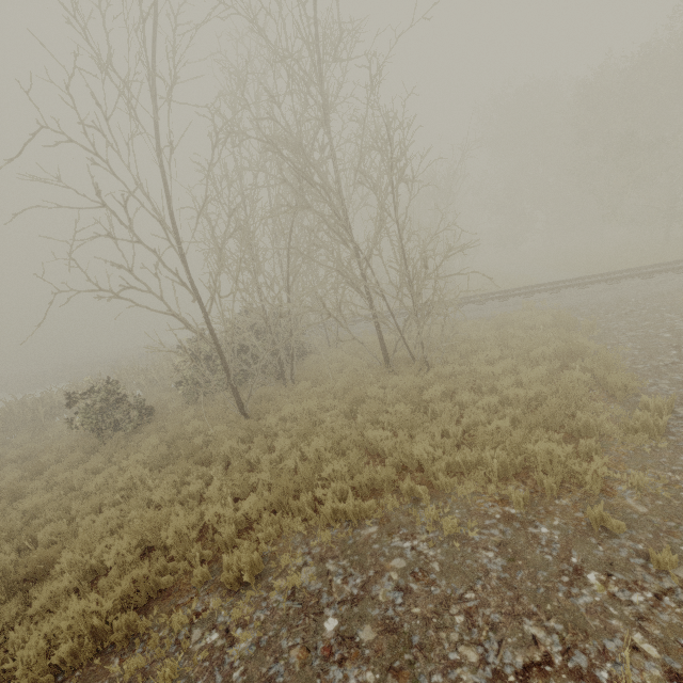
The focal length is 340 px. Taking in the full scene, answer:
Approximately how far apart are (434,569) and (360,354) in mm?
10163

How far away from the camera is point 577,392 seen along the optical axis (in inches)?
262

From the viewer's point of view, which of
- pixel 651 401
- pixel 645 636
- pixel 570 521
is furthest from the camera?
pixel 651 401

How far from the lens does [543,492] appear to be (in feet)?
16.8

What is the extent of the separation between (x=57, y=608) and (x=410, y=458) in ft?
19.6

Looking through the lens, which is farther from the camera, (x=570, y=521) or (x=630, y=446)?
(x=630, y=446)

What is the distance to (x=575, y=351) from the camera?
28.9 feet

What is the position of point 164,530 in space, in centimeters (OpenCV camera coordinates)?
(-312, 335, 604)

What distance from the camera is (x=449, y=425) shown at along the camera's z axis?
7234 millimetres

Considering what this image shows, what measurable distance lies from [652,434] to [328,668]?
598 centimetres

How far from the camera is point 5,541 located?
23.3ft

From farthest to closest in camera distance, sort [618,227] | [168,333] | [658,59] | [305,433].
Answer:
[168,333] → [618,227] → [658,59] → [305,433]

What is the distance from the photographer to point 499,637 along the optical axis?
11.3ft

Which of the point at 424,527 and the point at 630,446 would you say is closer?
the point at 424,527

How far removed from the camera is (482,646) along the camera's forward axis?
341cm

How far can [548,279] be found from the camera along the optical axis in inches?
898

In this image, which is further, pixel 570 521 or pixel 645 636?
pixel 570 521

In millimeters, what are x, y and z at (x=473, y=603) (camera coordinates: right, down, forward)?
(1479, 2940, 3832)

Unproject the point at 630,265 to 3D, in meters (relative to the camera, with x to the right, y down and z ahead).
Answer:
(14.48, -3.83, 17.12)

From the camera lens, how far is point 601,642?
320cm

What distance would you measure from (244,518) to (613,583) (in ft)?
17.2
